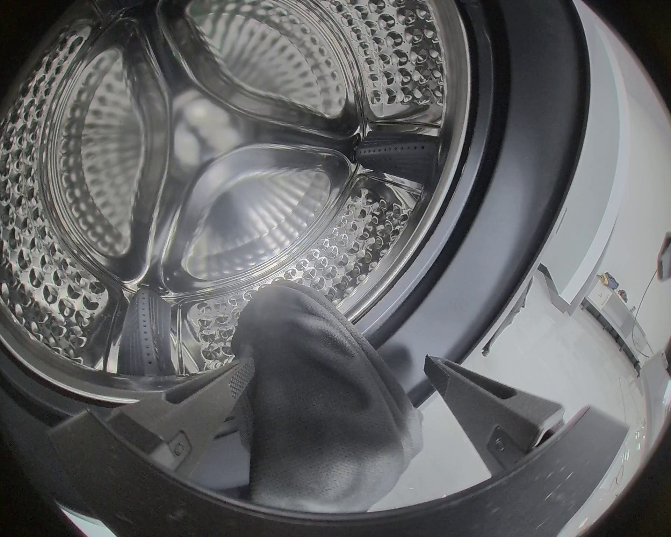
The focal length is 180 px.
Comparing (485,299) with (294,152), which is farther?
(294,152)

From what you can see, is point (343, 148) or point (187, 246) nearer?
point (187, 246)

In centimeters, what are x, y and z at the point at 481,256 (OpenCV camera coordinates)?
(9.3, -0.7, 9.6)

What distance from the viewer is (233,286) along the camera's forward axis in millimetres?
281

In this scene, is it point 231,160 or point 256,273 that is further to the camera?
point 256,273

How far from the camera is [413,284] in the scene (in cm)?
12.4

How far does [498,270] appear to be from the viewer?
8.7cm

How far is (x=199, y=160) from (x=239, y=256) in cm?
15.9

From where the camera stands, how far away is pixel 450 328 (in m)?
0.10

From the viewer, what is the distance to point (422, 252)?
12.4cm

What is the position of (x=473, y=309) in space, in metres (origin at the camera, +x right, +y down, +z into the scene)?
(0.086, 0.026, 0.094)

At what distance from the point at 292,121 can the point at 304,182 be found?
0.335 feet

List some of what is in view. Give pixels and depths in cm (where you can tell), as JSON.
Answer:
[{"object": "steel drum", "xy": [245, 210], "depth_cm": 25.0}, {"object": "dark garment", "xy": [322, 420]}]

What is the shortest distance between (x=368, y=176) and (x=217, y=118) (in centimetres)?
24.8

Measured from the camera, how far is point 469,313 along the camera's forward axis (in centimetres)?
9.5

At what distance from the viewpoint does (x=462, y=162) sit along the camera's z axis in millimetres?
95

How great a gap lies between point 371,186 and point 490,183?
23.3cm

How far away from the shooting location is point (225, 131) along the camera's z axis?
0.536ft
